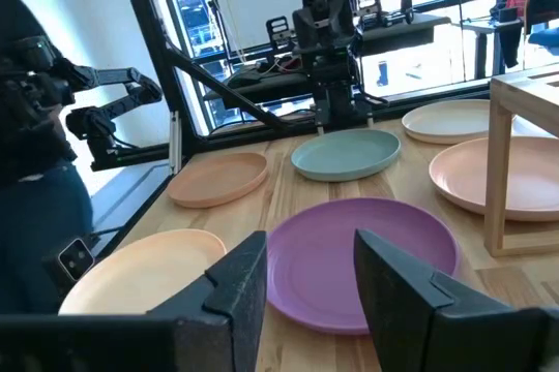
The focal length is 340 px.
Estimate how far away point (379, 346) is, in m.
0.08
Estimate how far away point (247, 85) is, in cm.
112.0
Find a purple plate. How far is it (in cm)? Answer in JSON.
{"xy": [311, 290], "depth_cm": 33.5}
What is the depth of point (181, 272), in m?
0.41
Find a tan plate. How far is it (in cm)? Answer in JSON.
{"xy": [218, 179], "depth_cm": 63.8}
